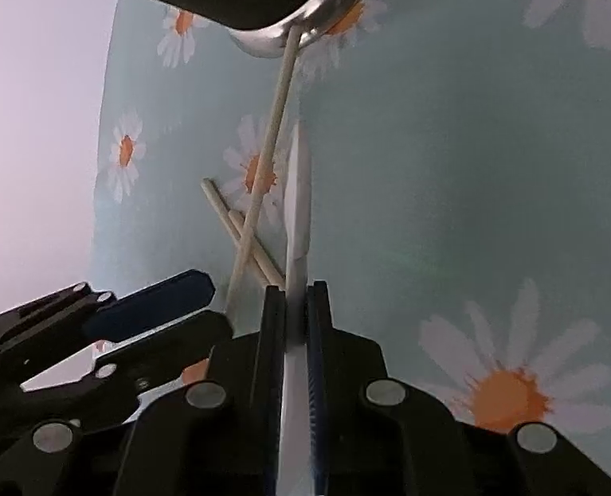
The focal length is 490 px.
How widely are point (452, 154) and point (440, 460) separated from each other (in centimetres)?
8.7

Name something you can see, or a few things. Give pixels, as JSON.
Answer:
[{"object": "white ceramic spoon", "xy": [299, 201]}]

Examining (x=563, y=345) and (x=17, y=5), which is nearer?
(x=563, y=345)

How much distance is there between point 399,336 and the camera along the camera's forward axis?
0.462ft

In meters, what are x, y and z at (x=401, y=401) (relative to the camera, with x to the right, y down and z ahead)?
(0.017, 0.027, 0.082)

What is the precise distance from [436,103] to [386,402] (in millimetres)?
89

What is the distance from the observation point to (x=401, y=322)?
0.461 feet

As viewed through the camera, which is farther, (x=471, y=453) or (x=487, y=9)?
(x=487, y=9)

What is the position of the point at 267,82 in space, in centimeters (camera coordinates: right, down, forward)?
(-1.5, -6.7, 19.0)

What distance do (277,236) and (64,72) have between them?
4.648 ft

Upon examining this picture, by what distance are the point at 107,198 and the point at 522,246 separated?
10.65 inches

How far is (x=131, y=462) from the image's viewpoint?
0.07m

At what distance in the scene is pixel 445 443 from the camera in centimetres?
7.2

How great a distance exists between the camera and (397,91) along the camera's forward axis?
144 millimetres

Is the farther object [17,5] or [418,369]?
[17,5]

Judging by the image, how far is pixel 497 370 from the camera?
117mm

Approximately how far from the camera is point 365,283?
0.15m

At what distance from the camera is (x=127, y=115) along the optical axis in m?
0.30
